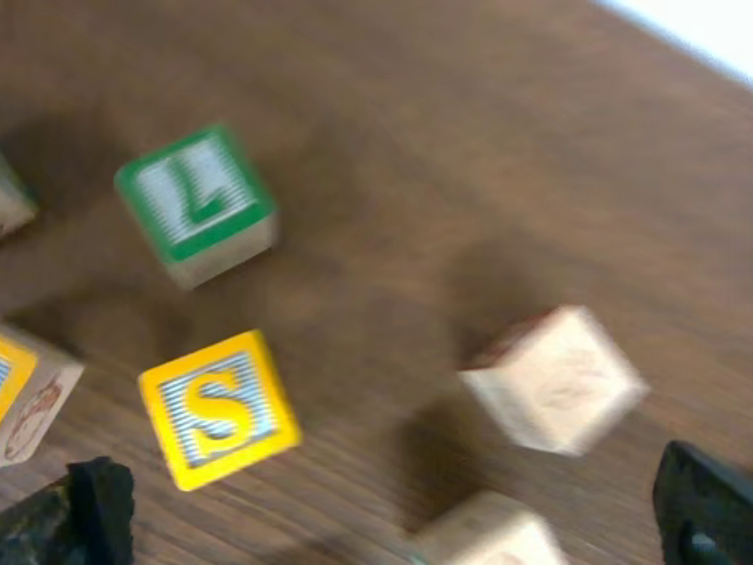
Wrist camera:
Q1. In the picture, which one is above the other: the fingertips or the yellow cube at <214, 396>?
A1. The yellow cube at <214, 396>.

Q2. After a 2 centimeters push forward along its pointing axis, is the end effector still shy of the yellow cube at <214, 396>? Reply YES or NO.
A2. YES.

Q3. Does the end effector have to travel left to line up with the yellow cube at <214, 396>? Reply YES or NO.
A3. YES.

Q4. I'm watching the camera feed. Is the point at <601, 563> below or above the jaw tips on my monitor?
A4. Below.

